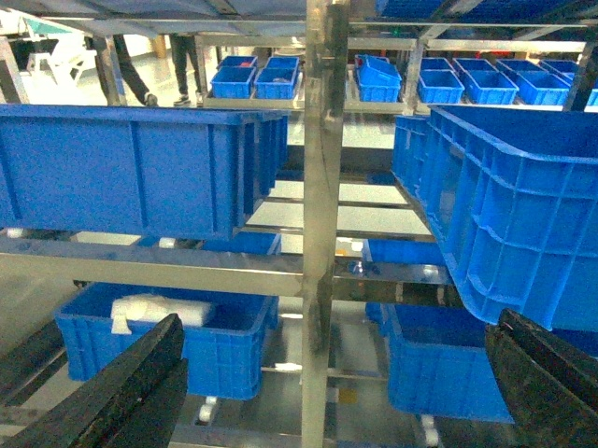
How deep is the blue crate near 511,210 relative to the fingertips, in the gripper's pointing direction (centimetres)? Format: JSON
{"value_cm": 21.0}
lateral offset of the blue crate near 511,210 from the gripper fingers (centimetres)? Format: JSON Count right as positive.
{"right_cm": 16.5}
